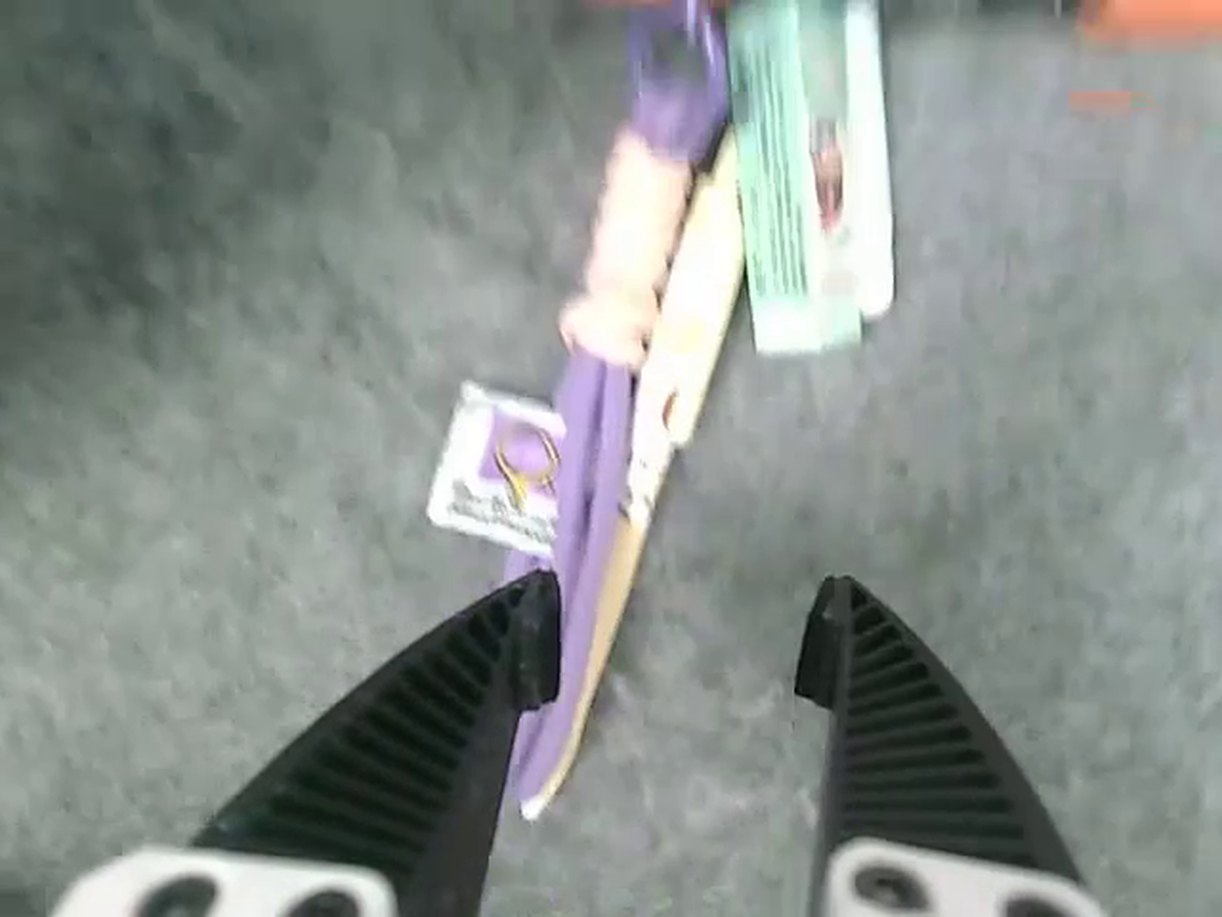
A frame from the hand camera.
(1) For a two-finger grasp, how wide is the small tag (meters)? Round it. Number only.
Solution: 0.02
(2) How far is the small tag located at x=493, y=470 away from the purple strap located at x=583, y=478 (meters)? Round it. Number only.
Solution: 0.02
(3) From where this photo was taken, how far away is the green packet (meters)? Round it. Number only.
Solution: 0.15
